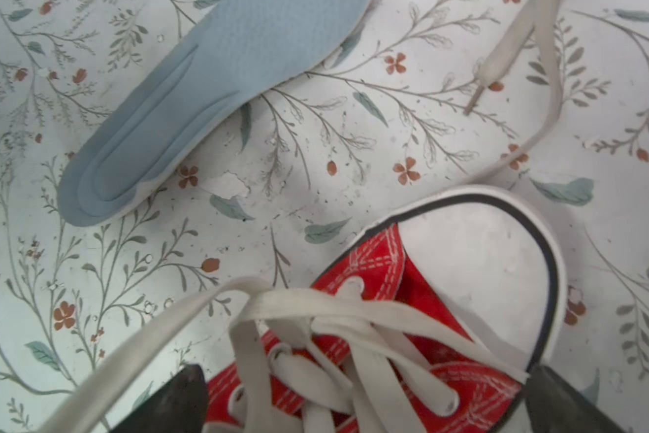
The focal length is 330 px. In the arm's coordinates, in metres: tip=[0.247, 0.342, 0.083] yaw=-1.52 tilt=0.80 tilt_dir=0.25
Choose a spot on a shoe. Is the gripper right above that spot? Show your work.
Shoe: at (438, 279)
Where the gripper would land: (383, 373)
Offset right in the picture ≈ 0.021 m
Offset up in the picture ≈ 0.034 m
Picture right, in the arm's axes = (cos(yaw), sin(yaw)) = (cos(-1.52), sin(-1.52)) = (0.051, -0.999)
Picture up, in the arm's axes = (-sin(yaw), cos(yaw)) = (0.999, 0.051)
Move = offset right · picture right + offset up · picture up = 0.021 · (0.051, -0.999) + 0.034 · (0.999, 0.051) = (0.035, -0.019) m
Goal = tip + move = (0.247, 0.342) + (0.035, -0.019) = (0.282, 0.323) m
Distance to move = √(0.035² + (-0.019)²) = 0.040 m
Lined up (within 0.02 m)? 0.040 ≥ 0.02, so no
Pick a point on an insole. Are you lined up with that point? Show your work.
Insole: at (291, 12)
Where the gripper would land: (383, 373)
Offset right in the picture ≈ -0.063 m
Offset up in the picture ≈ 0.190 m
Picture right, in the arm's axes = (cos(yaw), sin(yaw)) = (cos(-1.52), sin(-1.52)) = (0.051, -0.999)
Picture up, in the arm's axes = (-sin(yaw), cos(yaw)) = (0.999, 0.051)
Move = offset right · picture right + offset up · picture up = -0.063 · (0.051, -0.999) + 0.190 · (0.999, 0.051) = (0.187, 0.073) m
Goal = tip + move = (0.247, 0.342) + (0.187, 0.073) = (0.434, 0.415) m
Distance to move = √(0.187² + 0.073²) = 0.201 m
Lined up (within 0.02 m)? 0.201 ≥ 0.02, so no
